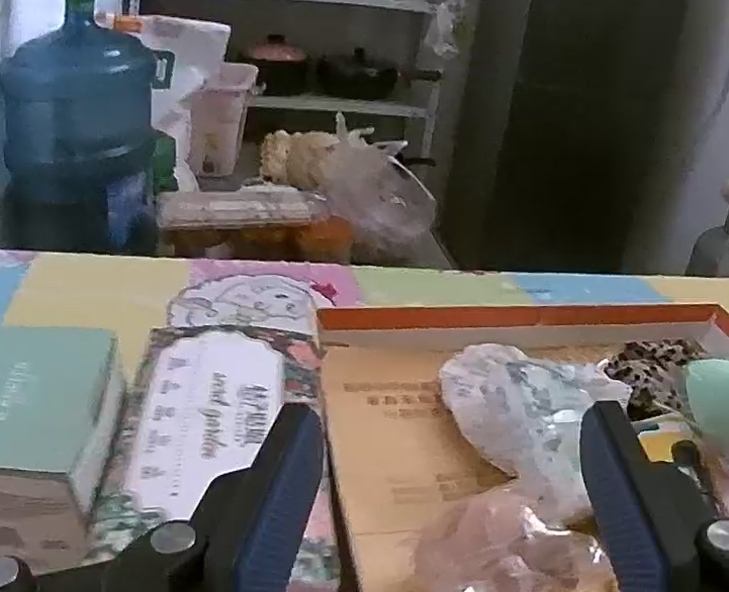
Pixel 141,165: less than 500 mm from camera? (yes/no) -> No.
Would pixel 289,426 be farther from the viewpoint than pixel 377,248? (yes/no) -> No.
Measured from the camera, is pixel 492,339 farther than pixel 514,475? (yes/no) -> Yes.
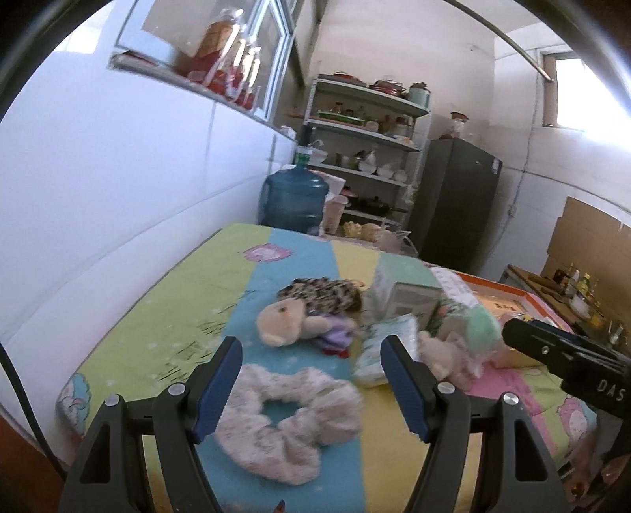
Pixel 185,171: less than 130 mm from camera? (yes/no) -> No.
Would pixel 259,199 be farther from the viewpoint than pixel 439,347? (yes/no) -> Yes.
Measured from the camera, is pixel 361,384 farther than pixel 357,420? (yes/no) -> Yes.
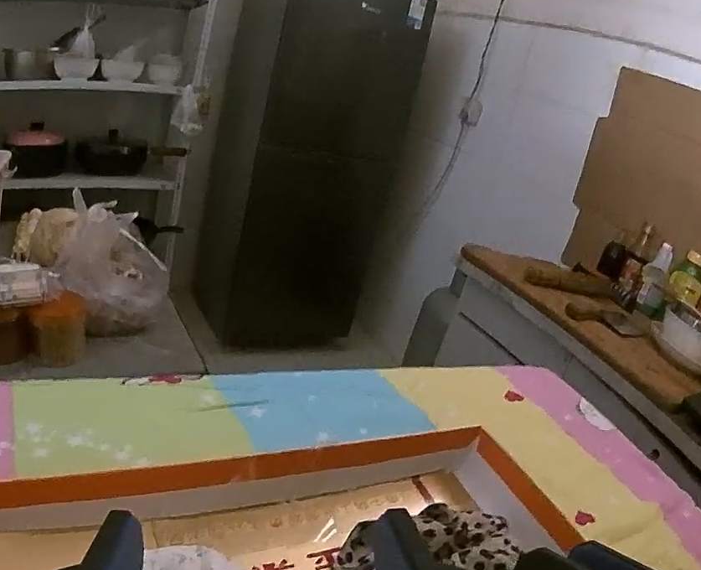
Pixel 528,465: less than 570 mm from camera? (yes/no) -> Yes.
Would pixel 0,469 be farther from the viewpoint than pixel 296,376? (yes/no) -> No.
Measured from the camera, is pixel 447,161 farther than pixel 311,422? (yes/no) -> Yes.
